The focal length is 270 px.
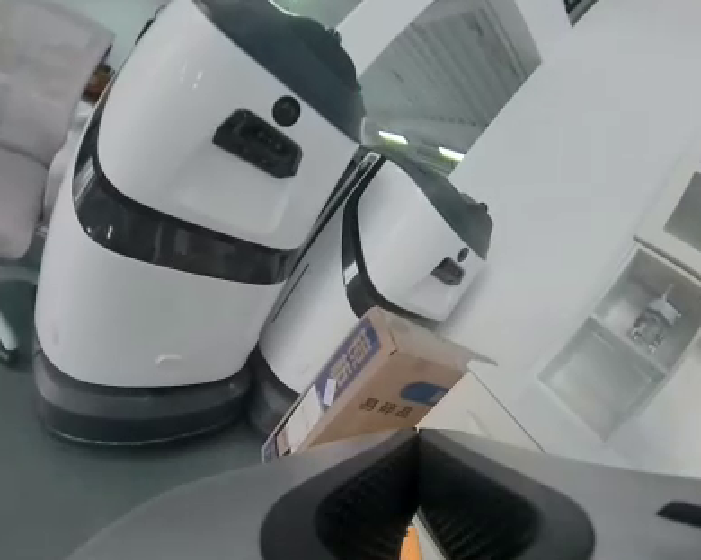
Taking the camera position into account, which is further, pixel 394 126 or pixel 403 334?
pixel 394 126

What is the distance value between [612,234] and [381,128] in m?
5.905

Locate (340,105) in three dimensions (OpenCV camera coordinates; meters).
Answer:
(-0.033, -0.356, 0.515)

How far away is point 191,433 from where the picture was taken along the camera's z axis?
2.337 ft

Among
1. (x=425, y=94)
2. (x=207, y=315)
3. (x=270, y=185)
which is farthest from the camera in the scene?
(x=425, y=94)

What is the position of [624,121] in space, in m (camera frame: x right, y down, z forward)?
(1.188, -0.783, 0.746)

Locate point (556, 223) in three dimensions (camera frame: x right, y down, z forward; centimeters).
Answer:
(84.1, -25.6, 91.2)

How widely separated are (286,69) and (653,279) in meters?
1.064

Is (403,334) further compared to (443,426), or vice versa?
(403,334)

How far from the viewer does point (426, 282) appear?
83.9 cm

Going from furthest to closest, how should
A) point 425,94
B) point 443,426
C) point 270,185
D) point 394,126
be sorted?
point 394,126, point 425,94, point 270,185, point 443,426

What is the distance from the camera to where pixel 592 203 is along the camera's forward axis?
80.2 centimetres

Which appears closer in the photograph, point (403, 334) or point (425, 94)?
point (403, 334)

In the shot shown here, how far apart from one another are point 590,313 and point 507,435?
0.486 metres

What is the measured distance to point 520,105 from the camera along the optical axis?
129.3 cm

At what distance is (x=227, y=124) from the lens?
1.402ft

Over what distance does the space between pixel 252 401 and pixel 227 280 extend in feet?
1.684

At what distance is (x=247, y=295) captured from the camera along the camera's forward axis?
25.83 inches

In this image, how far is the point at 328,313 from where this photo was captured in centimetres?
81.7

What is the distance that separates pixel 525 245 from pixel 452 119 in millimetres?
3337

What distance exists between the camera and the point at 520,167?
115.2 cm

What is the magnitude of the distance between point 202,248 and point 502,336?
40.49 inches

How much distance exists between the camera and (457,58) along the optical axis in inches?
86.45
